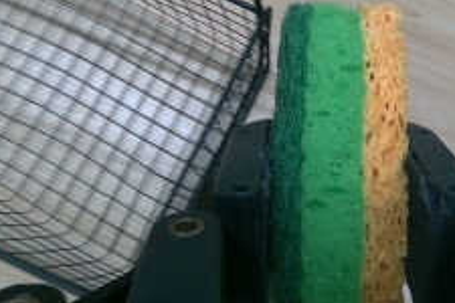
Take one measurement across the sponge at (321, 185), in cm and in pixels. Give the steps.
Actual size ≈ 2.4 cm
Opposite edges: (275, 185), (404, 186)
Size in pixels = √((404 - 275)² + (186 - 185)²) = 129 px
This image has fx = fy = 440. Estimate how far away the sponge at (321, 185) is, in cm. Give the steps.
Distance = focal length · actual size / size in pixels = 440 · 2.4 / 129 = 8.2 cm
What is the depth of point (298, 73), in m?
0.09
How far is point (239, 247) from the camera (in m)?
0.08
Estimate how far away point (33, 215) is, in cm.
24.9
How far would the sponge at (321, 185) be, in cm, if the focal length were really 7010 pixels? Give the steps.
Distance = focal length · actual size / size in pixels = 7010 · 2.4 / 129 = 130.4 cm
